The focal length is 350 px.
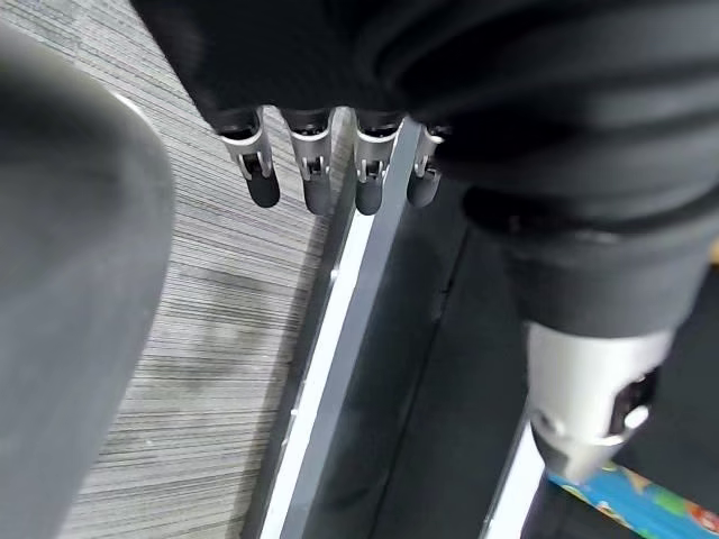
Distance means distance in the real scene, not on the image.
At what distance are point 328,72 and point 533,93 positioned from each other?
4.3cm

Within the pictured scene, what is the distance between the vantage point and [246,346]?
714mm

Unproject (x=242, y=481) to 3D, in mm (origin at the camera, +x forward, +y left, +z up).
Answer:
(800, 282, -435)

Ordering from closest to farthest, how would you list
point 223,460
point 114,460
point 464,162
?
point 464,162
point 114,460
point 223,460

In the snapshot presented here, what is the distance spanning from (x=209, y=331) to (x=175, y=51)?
65.6cm

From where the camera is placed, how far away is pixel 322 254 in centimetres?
75.2

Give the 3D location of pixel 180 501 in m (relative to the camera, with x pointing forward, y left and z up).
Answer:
(0.719, 0.379, -0.432)

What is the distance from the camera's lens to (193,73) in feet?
0.244

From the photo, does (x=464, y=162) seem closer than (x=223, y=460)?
Yes

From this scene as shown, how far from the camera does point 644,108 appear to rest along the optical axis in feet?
0.136

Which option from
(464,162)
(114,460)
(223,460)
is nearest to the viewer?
(464,162)

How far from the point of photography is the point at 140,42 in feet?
1.624

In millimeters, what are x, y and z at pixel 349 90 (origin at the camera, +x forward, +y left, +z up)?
(76, 4, 43)

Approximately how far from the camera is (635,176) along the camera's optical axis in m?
0.046

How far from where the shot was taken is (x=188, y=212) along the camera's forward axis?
58.4cm

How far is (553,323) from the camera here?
0.062 metres

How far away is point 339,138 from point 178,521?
0.852 metres

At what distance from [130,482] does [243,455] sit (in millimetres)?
210

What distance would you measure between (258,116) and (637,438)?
0.665m

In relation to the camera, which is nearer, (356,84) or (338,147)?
(356,84)

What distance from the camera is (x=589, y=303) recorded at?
0.056 m

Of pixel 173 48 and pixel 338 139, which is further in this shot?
pixel 338 139

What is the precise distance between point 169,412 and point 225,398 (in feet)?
0.329
